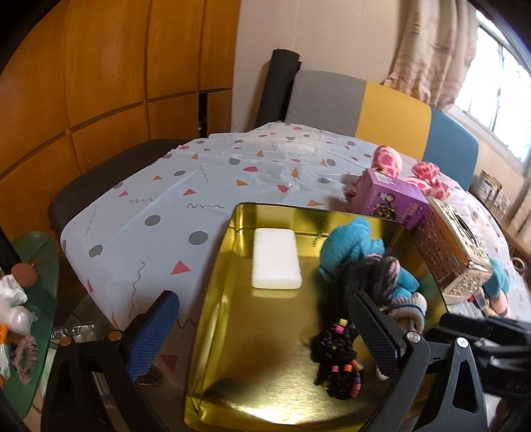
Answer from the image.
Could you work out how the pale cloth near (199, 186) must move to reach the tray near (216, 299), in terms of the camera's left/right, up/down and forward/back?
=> Right 8.7 cm / down 17.2 cm / back 20.8 cm
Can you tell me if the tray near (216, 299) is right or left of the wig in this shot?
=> Left
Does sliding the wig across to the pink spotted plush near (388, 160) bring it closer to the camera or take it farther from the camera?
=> Farther
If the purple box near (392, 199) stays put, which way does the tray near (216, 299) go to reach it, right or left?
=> Right
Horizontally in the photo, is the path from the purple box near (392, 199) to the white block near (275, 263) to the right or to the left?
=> Left
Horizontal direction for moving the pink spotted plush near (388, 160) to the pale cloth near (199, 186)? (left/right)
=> Left
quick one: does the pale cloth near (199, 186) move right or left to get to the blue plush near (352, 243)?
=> Right
